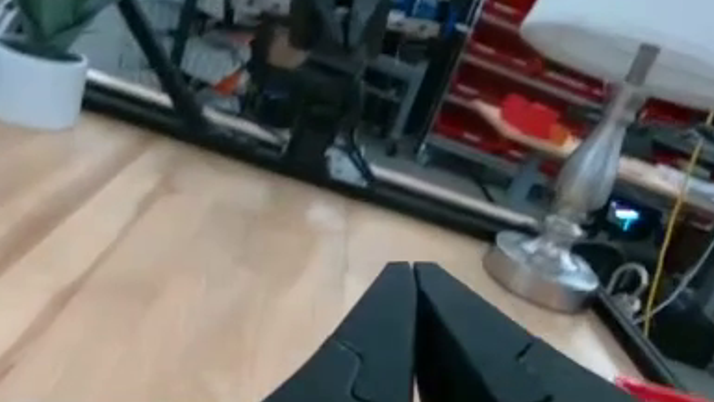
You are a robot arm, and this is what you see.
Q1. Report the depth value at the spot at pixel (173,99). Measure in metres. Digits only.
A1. 0.718

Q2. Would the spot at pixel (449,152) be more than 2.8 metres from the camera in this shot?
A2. yes

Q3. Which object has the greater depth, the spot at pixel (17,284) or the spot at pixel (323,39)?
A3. spot at pixel (323,39)

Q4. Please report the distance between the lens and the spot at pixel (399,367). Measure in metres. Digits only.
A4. 0.067

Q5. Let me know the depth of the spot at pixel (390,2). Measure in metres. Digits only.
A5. 0.475

